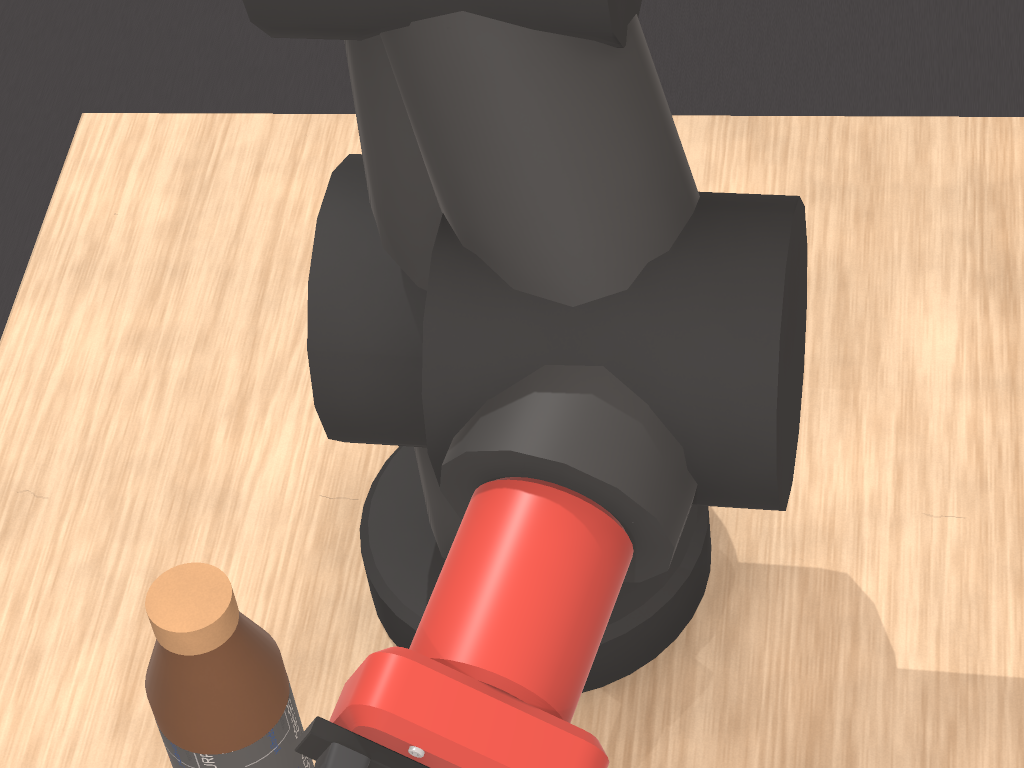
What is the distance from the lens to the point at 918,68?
211.5 cm

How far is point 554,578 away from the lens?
0.778 m

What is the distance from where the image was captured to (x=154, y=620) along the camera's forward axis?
83.6cm

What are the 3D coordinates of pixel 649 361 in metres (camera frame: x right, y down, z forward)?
(0.044, -0.007, 0.795)

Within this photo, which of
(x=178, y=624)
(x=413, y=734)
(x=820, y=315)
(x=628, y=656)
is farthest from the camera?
(x=820, y=315)

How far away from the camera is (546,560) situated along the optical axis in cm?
78.0

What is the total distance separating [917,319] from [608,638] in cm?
23.5

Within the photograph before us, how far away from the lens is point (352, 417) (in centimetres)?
88.7

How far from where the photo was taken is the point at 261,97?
7.155 feet

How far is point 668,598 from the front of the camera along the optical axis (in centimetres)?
96.1

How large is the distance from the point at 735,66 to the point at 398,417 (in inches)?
51.72

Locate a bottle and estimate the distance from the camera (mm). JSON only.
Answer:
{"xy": [217, 677], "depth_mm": 849}

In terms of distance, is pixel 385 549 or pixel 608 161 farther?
pixel 385 549

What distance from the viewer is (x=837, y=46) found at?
2.145 metres

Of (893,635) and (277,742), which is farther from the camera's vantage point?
(893,635)

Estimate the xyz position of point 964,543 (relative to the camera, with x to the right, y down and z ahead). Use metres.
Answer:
(0.184, 0.065, 1.004)

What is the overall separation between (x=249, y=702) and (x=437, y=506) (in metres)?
0.132
